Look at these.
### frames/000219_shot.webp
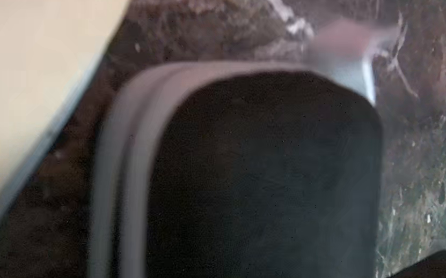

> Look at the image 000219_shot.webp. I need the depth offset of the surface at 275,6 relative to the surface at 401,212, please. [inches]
-3.6
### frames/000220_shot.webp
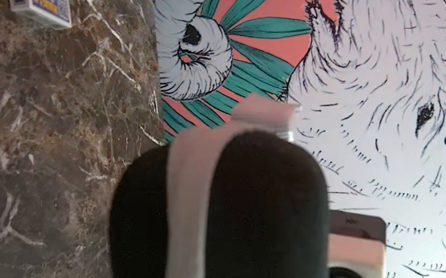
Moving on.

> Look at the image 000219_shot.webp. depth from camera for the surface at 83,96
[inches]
3.5
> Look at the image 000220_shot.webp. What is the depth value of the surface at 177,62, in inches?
30.0
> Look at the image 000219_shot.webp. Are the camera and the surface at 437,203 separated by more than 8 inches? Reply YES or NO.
YES
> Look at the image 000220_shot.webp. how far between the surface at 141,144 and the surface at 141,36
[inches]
6.8
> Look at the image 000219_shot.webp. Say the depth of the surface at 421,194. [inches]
10.0
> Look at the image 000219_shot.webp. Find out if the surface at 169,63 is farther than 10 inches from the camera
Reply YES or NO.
NO
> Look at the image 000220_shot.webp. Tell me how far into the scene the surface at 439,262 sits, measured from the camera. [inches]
25.4
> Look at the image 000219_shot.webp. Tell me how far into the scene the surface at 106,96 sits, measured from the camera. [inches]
3.6
